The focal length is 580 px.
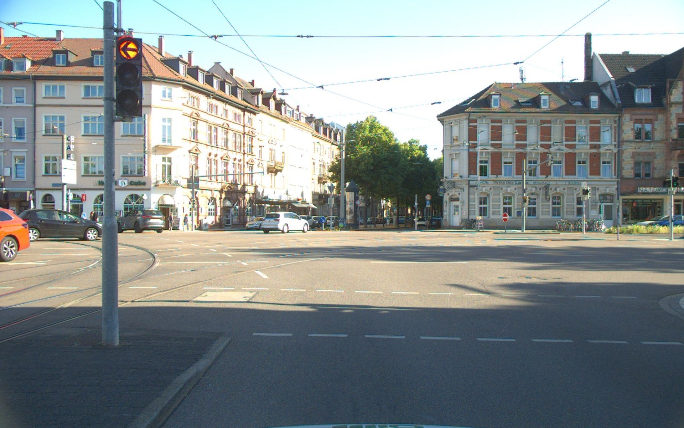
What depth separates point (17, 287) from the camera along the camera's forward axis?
10.7m

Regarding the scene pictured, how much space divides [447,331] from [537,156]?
5426 centimetres

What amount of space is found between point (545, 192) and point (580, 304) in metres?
51.1

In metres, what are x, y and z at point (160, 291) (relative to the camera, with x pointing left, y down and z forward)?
(3.37, 1.39, 10.37)

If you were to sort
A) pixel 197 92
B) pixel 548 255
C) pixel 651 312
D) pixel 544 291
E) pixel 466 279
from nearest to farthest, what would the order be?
pixel 651 312, pixel 544 291, pixel 466 279, pixel 548 255, pixel 197 92

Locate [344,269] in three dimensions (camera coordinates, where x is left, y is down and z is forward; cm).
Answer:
(8, 141, 1454)

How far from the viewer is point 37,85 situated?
2243 inches

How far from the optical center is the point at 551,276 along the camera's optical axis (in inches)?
545

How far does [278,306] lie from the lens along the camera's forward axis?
8895mm

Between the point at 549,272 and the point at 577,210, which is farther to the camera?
the point at 577,210

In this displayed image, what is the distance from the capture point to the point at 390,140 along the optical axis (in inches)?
2748

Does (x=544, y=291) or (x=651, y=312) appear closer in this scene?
(x=651, y=312)

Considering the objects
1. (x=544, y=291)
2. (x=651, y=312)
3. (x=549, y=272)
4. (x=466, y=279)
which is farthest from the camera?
(x=549, y=272)

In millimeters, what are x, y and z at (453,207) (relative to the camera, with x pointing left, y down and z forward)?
(-10958, -277, 59492)

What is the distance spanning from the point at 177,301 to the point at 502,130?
52.8 metres

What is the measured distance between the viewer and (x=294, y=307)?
8.78m

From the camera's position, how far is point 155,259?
1746 cm

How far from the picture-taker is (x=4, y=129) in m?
56.9

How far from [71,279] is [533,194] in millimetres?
52504

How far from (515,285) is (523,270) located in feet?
10.9

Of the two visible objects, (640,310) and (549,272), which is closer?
(640,310)

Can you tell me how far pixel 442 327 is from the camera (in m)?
7.68

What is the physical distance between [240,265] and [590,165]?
51417mm
